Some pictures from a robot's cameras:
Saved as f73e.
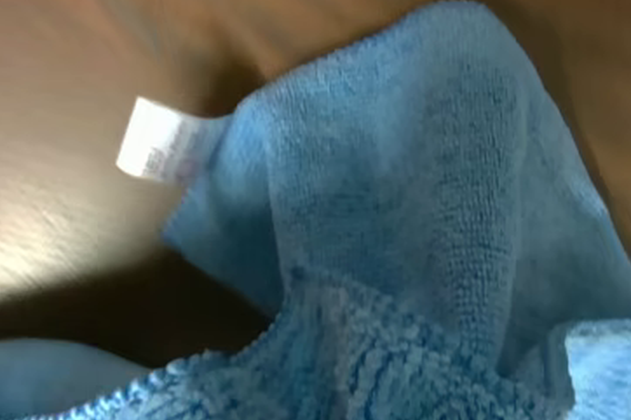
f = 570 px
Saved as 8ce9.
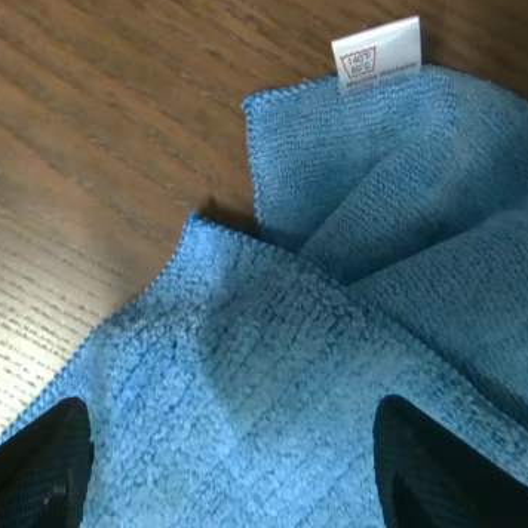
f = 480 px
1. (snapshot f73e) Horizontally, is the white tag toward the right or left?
left
